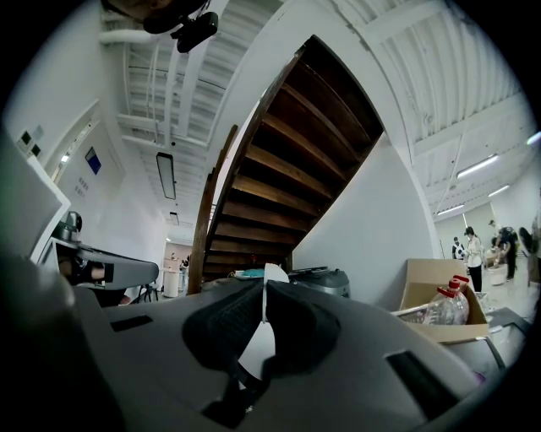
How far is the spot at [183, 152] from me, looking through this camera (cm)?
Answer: Approximately 150.0 cm
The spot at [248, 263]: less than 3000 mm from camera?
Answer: Yep
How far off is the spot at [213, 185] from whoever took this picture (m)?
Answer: Approximately 1.418 m
